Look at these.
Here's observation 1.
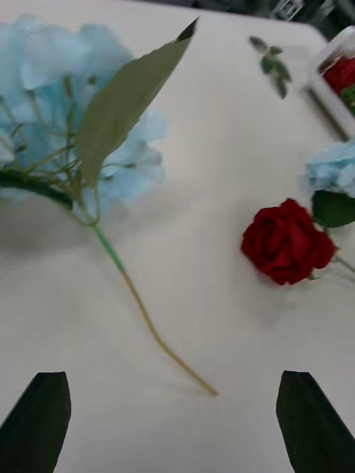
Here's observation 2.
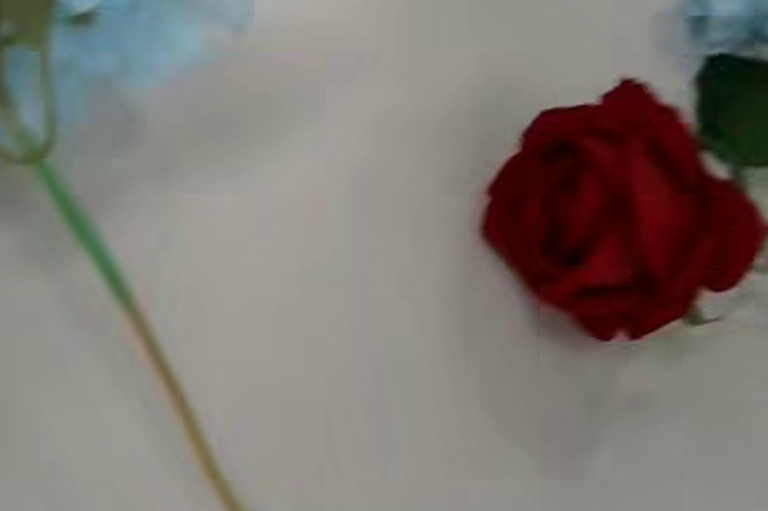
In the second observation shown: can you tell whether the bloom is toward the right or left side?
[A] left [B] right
[B]
